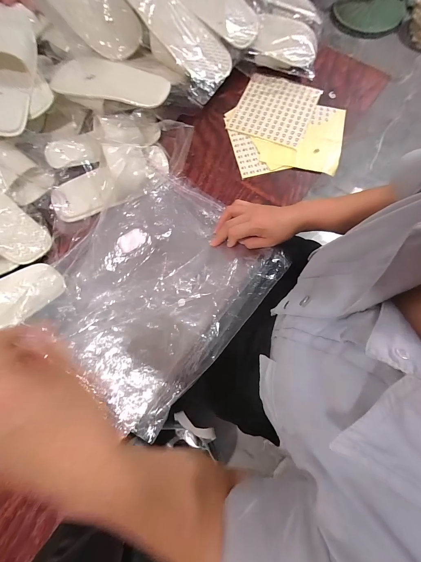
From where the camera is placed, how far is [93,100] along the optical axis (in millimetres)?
459

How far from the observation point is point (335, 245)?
0.916ft

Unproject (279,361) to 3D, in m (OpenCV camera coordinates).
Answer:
(0.080, 0.093, 0.280)

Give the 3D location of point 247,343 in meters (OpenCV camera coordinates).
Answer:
(0.081, 0.139, 0.533)

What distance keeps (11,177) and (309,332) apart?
57.5cm

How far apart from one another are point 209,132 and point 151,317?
0.406 m

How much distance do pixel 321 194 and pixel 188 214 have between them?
1082mm

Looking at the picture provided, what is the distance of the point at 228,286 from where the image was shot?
1.376 feet

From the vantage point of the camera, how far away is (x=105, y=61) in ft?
1.579

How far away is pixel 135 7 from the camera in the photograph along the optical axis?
458 millimetres

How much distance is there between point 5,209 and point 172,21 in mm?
457

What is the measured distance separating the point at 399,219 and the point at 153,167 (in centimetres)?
39.3

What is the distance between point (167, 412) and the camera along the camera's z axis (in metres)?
0.375

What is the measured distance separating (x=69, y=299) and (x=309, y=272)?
38.5cm

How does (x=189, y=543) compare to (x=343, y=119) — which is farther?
(x=343, y=119)

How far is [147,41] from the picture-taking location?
46.1cm

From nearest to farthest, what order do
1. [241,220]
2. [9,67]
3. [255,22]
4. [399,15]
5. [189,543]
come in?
1. [189,543]
2. [241,220]
3. [9,67]
4. [255,22]
5. [399,15]

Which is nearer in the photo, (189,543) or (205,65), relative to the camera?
(189,543)

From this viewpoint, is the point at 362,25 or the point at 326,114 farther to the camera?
the point at 362,25

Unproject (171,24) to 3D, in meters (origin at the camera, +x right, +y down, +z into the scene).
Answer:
(-0.072, -0.472, 0.443)

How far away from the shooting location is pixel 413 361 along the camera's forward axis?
0.432 feet

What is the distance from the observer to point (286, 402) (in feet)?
0.804

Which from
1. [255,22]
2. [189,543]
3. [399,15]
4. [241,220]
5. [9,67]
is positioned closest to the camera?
[189,543]
